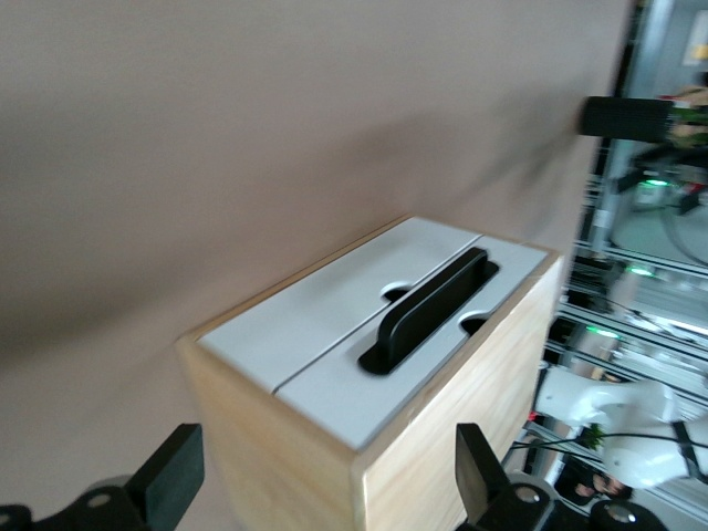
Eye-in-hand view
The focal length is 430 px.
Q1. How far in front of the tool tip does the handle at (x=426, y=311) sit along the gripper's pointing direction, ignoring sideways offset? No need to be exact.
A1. about 7 inches

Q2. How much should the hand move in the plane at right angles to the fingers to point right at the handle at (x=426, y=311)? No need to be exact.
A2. right by 3 inches; up by 0 inches

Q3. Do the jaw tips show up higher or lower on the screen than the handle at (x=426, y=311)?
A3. lower

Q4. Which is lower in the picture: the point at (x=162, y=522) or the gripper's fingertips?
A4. the point at (x=162, y=522)

